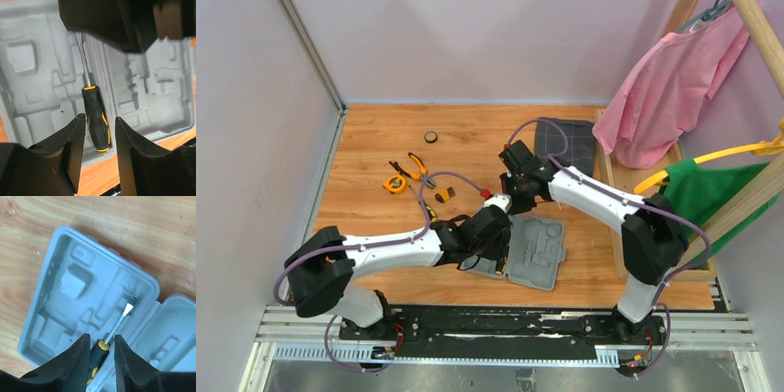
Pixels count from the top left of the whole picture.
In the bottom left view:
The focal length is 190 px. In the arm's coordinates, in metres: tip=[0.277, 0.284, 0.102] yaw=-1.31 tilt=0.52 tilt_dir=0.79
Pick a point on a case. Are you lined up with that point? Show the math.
Case: pixel (72, 290)
Going straight down, the gripper lands at: (124, 303)
Error right in the image: about -0.058 m
Error up in the image: about 0.014 m
Image right, in the arm's axes = (cos(yaw), sin(yaw)) = (cos(-1.31), sin(-1.31)) = (0.258, -0.966)
Image up, in the arm's axes = (-sin(yaw), cos(yaw)) = (0.966, 0.258)
Move = error right * image right + error up * image up = -0.058 * (0.258, -0.966) + 0.014 * (0.966, 0.258) = (-0.001, 0.060) m
Goal = tip + move = (0.277, 0.284) + (-0.001, 0.060) = (0.276, 0.344) m
Distance to move = sqrt((-0.001)^2 + 0.060^2) = 0.060 m
Lined up (within 0.02 m)? 0.060 >= 0.02, so no
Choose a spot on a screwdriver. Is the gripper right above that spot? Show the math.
Screwdriver: pixel (102, 346)
Going straight down, the gripper lands at: (124, 303)
Error right in the image: about -0.023 m
Error up in the image: about -0.055 m
Image right, in the arm's axes = (cos(yaw), sin(yaw)) = (cos(-1.31), sin(-1.31)) = (0.258, -0.966)
Image up, in the arm's axes = (-sin(yaw), cos(yaw)) = (0.966, 0.258)
Move = error right * image right + error up * image up = -0.023 * (0.258, -0.966) + (-0.055) * (0.966, 0.258) = (-0.059, 0.008) m
Goal = tip + move = (0.277, 0.284) + (-0.059, 0.008) = (0.218, 0.292) m
Distance to move = sqrt((-0.059)^2 + 0.008^2) = 0.060 m
Lined up (within 0.02 m)? 0.060 >= 0.02, so no
